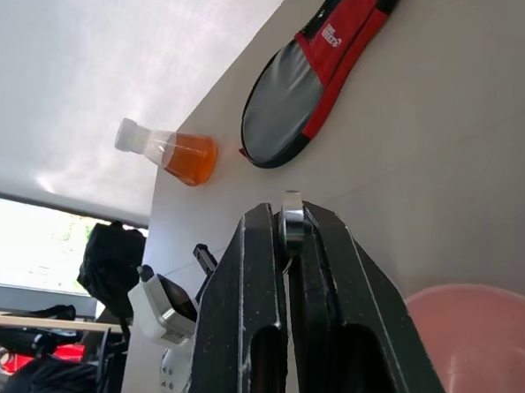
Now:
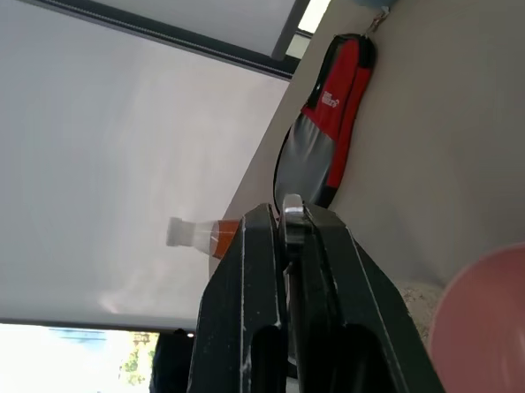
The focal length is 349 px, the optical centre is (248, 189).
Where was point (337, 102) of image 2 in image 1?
[338, 41]
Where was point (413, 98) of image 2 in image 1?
[425, 66]
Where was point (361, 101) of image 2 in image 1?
[366, 48]
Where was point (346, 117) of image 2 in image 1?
[344, 63]
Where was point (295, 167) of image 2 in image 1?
[273, 99]
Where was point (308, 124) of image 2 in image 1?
[298, 56]
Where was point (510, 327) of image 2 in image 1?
[446, 337]
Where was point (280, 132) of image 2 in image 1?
[264, 51]
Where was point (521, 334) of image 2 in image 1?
[454, 346]
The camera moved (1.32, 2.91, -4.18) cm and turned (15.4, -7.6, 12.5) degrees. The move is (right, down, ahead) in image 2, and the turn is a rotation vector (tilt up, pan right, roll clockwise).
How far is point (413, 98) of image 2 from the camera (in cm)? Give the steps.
Same point in image 1: (425, 66)
Lens distortion: small
Corrected for the turn = (425, 66) rotated by (-15.4, 7.6, -12.5) degrees = (450, 119)
Parallax in x = 450 - 413 = 37 px
Pixels from centre = 450 - 248 = 202 px
Depth = (focal length * move right - pixels from centre * move ahead) / parallax = (349 * 1.32 - 202 * (-4.18)) / 37 = (460.68 - (-844.36)) / 37 = 1305.04 / 37 = 35.3 cm
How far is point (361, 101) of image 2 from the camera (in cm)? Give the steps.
Same point in image 1: (366, 48)
Lens distortion: small
Corrected for the turn = (366, 48) rotated by (-15.4, 7.6, -12.5) degrees = (385, 118)
Parallax in x = 385 - 361 = 24 px
Pixels from centre = 385 - 248 = 137 px
Depth = (focal length * move right - pixels from centre * move ahead) / parallax = (349 * 1.32 - 137 * (-4.18)) / 24 = (460.68 - (-572.66)) / 24 = 1033.34 / 24 = 43.1 cm
